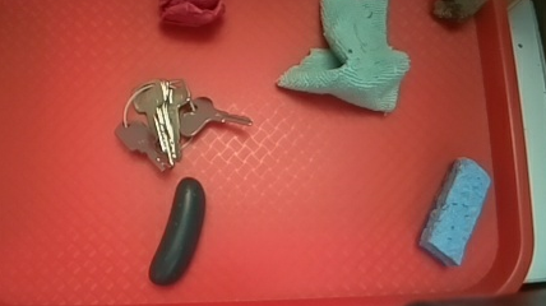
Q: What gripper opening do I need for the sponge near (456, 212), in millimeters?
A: Roughly 30mm
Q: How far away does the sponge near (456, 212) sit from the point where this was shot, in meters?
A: Roughly 0.276m
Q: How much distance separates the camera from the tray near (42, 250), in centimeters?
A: Roughly 28.1cm
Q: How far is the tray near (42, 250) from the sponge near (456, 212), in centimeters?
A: Roughly 27.8cm
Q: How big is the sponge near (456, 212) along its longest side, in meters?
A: Roughly 0.071m
